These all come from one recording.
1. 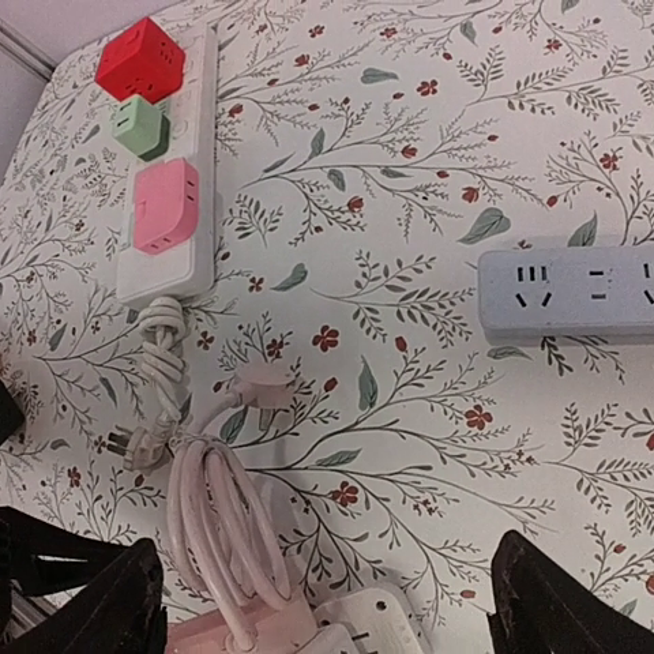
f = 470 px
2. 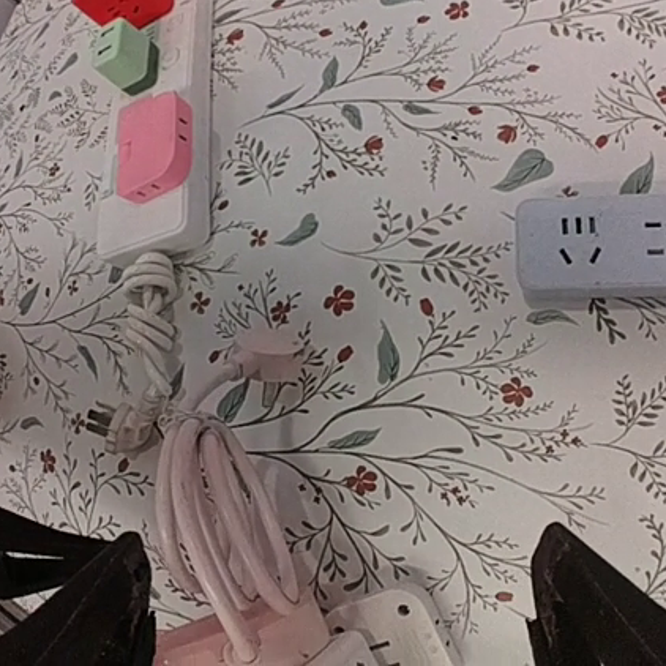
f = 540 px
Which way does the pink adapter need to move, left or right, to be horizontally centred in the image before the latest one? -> right
